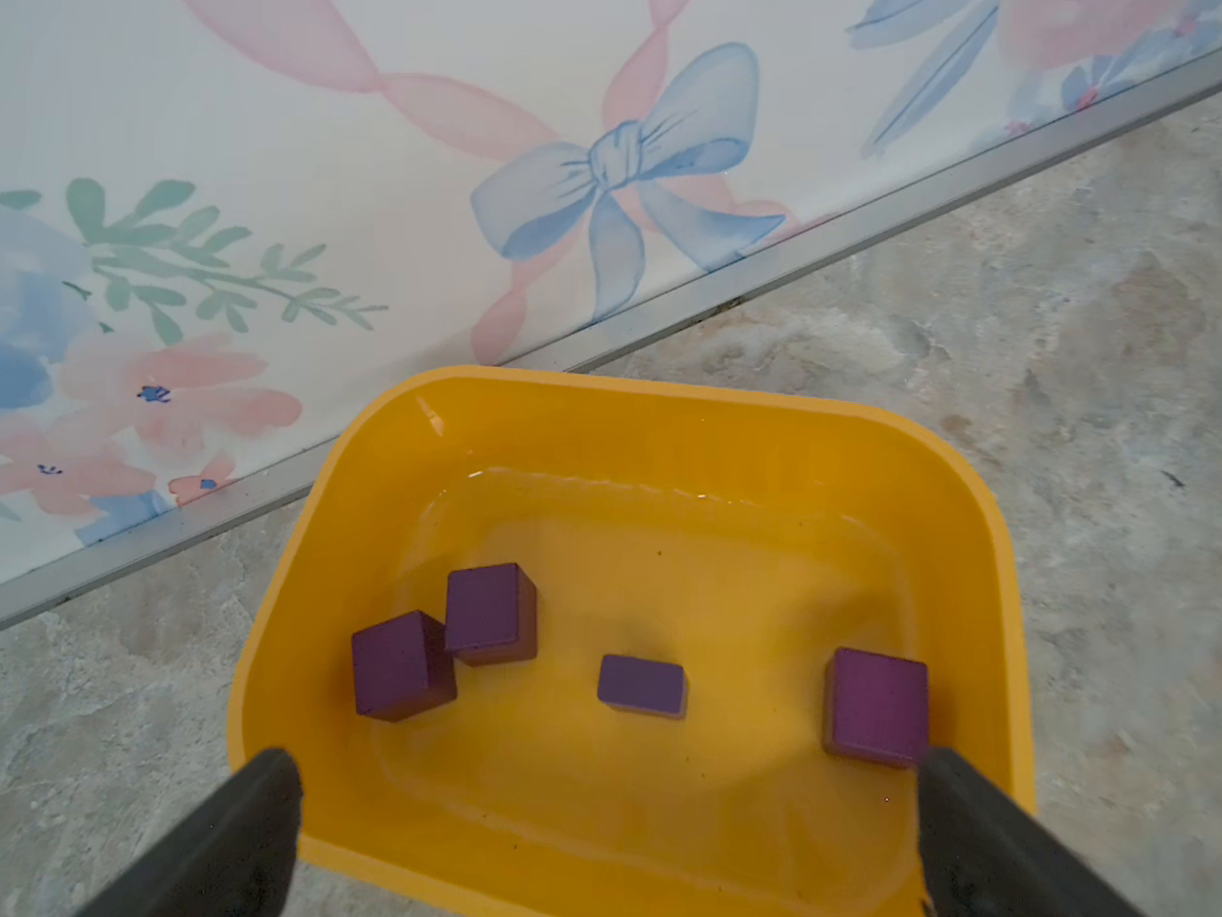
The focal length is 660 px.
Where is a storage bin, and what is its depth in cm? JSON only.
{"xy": [601, 421], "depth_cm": 26.6}
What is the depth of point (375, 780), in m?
0.248
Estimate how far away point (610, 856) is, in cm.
22.9
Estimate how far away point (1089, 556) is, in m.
0.256
